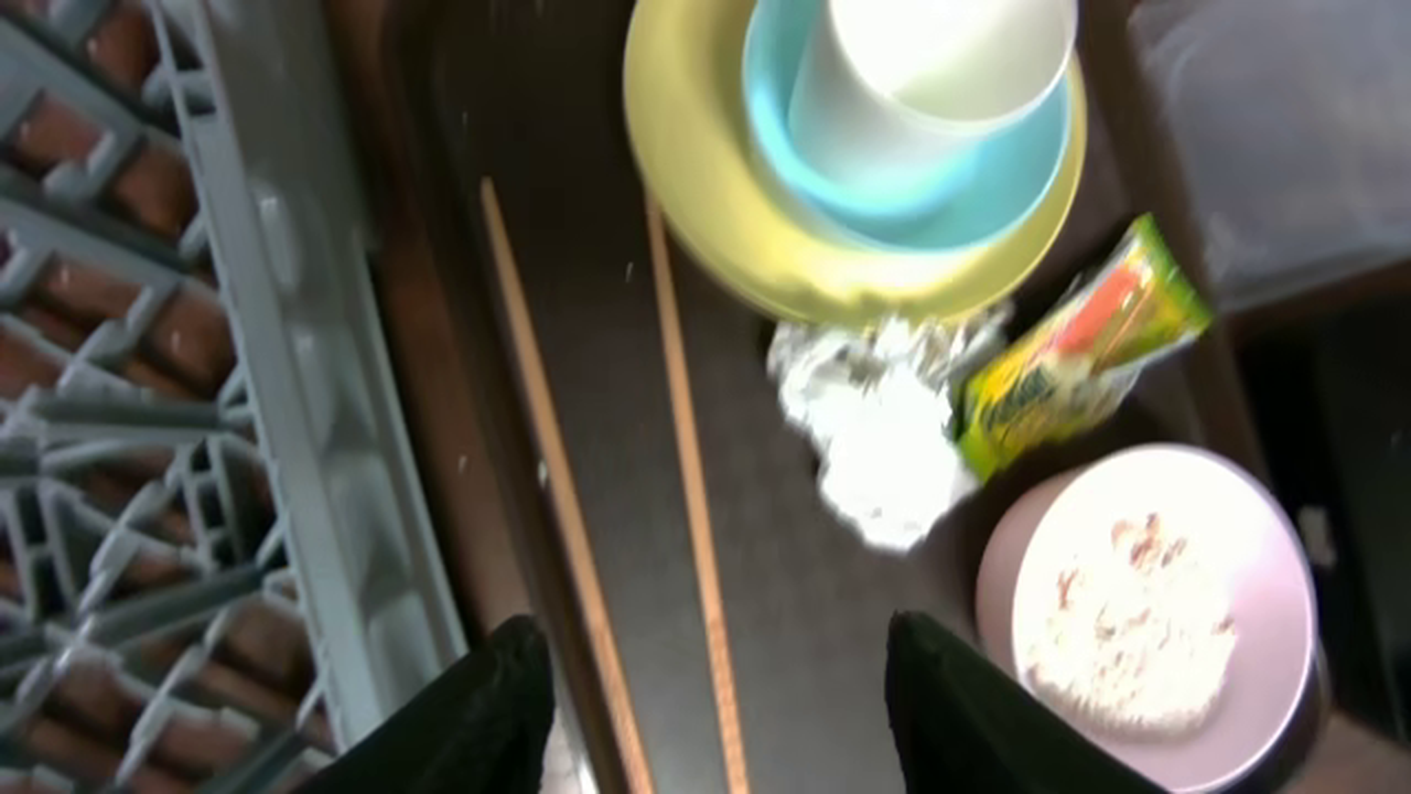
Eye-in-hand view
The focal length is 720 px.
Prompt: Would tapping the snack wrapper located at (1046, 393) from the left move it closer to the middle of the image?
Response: no

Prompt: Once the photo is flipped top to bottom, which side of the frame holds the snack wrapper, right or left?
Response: right

